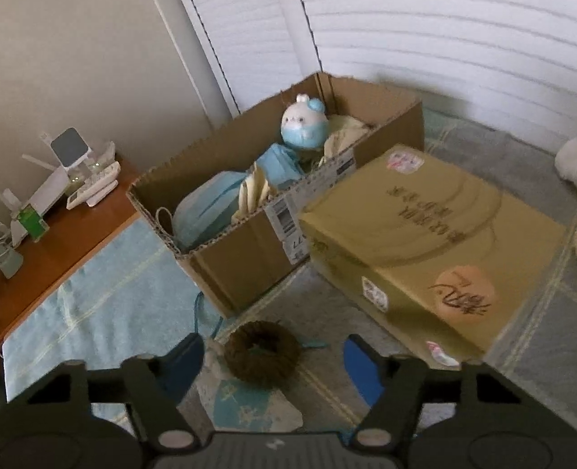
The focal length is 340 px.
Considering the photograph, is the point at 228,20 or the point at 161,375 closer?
the point at 161,375

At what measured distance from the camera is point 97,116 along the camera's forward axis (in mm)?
715

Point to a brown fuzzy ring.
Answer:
(262, 357)

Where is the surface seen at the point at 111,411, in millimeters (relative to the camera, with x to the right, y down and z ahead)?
(-128, 127, 195)

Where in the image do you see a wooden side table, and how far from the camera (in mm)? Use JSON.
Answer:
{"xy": [48, 247], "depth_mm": 515}

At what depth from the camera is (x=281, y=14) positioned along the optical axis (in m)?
0.48

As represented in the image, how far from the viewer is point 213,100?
88.7 centimetres

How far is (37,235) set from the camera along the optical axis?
21.52 inches

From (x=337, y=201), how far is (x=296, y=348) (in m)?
0.09

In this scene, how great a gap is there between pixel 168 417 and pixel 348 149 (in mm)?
193

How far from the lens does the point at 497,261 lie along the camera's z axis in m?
0.14

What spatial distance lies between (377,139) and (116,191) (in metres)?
0.52

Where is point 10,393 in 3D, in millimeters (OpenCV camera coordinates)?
(-290, 159, 229)

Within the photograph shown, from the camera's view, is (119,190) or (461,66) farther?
(119,190)

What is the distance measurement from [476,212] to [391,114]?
0.505 feet

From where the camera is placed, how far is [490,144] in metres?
0.28

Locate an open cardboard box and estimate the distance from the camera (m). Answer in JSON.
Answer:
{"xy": [234, 247], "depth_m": 0.194}

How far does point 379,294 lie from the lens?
0.545ft

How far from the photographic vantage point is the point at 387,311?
0.560 ft

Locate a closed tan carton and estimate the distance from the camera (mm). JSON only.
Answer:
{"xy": [431, 247], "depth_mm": 151}

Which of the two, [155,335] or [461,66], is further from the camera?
[461,66]
